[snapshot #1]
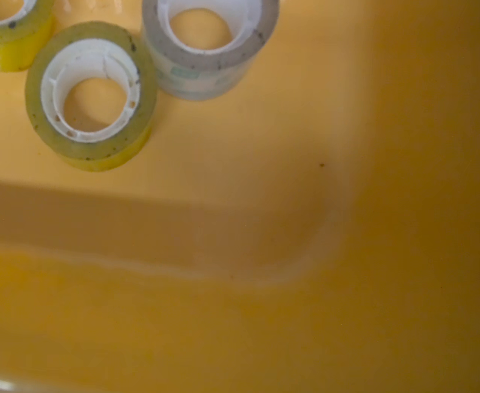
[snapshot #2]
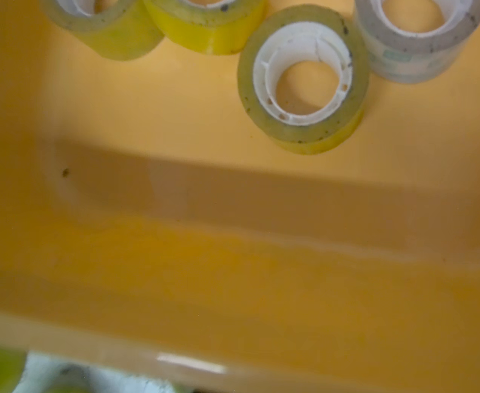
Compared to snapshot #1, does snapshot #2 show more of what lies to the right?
no
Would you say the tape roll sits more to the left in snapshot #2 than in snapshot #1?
no
